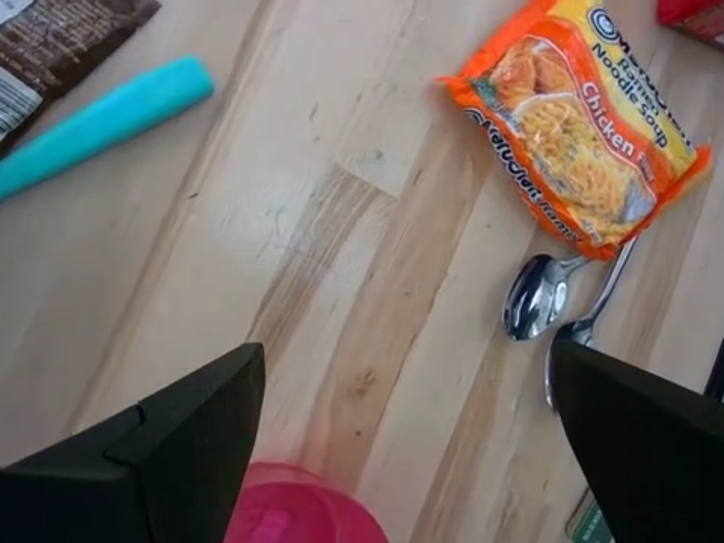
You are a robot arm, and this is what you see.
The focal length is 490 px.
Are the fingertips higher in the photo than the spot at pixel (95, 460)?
yes

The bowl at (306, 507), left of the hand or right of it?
left

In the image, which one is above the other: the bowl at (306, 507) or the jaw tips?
the jaw tips

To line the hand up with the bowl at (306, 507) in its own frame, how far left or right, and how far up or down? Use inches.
left: 1.6 in, down: 5.5 in

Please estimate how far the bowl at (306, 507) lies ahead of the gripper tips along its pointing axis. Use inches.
3.7 in

